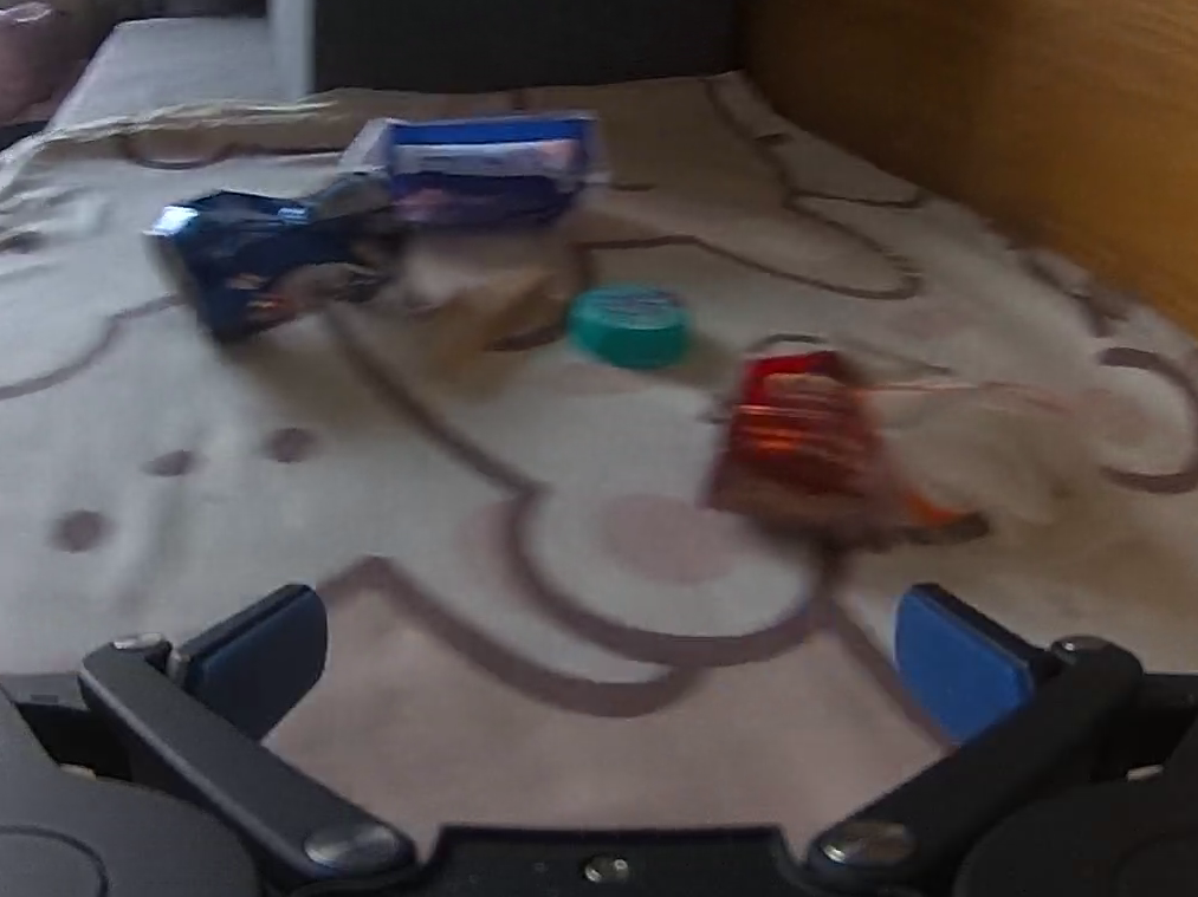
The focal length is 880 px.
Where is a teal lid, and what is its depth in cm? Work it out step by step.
Pixel: (634, 324)
Opposite edges: (568, 317), (691, 335)
Size in the image = sqrt((691 - 568)^2 + (335 - 317)^2) = 124 px
Physical size: about 5.3 cm
Depth = focal length * physical size / size in the image = 880 * 5.3 / 124 = 37.6 cm
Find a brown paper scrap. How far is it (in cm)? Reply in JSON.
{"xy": [480, 299], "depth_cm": 38.0}
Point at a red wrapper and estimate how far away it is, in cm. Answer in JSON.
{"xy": [792, 434], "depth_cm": 28.5}
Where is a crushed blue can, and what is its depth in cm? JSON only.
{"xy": [266, 249], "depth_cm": 33.4}
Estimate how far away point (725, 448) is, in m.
0.278
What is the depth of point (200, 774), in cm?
6.3
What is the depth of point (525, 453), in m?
0.310
